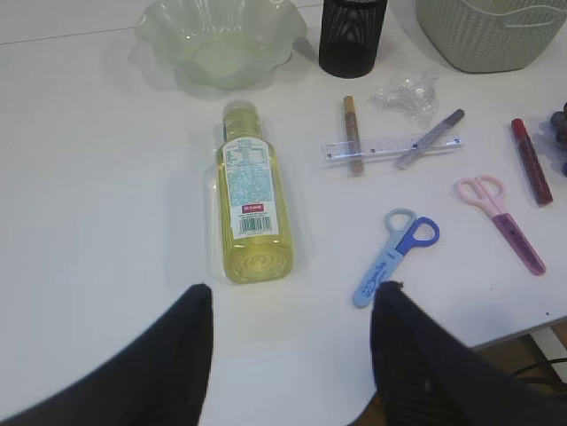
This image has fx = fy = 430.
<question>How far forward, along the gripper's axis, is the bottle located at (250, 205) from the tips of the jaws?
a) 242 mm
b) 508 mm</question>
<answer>a) 242 mm</answer>
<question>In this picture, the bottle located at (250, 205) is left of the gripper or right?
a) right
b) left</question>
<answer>b) left</answer>
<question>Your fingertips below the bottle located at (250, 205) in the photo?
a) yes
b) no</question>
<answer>a) yes</answer>
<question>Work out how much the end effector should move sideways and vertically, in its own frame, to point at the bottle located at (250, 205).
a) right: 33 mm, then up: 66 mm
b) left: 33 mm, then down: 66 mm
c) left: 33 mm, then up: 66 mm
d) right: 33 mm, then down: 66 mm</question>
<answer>b) left: 33 mm, then down: 66 mm</answer>
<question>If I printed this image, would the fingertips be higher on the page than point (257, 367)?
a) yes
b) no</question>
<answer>a) yes</answer>
